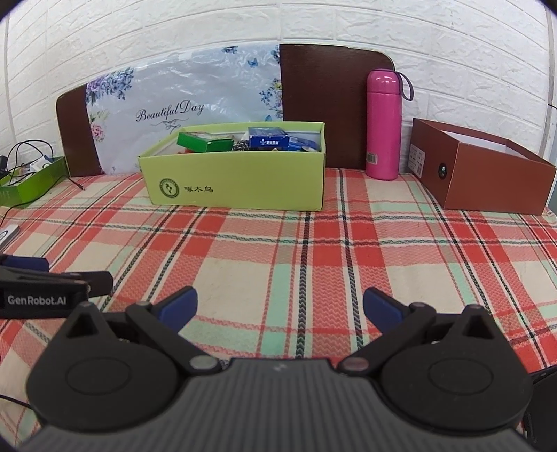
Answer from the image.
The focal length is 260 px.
closest to lens, the surface at (158,197) or the surface at (153,89): the surface at (158,197)
direct distance the surface at (340,424)–the surface at (158,197): 16.5 inches
the surface at (371,44) observed depth: 15.1 inches
distance from camera to the surface at (190,54): 16.1 inches
the surface at (105,188) or the surface at (340,424) farther away: the surface at (105,188)
the surface at (73,209) depth value: 16.0 inches
